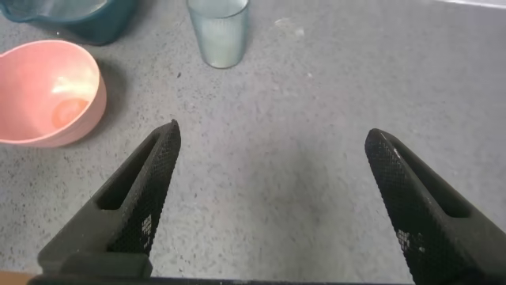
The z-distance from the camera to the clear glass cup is 33.3 centimeters.
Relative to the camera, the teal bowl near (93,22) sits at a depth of 35.7 centimeters.
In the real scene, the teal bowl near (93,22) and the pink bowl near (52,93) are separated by 11.7 centimeters, point to point.
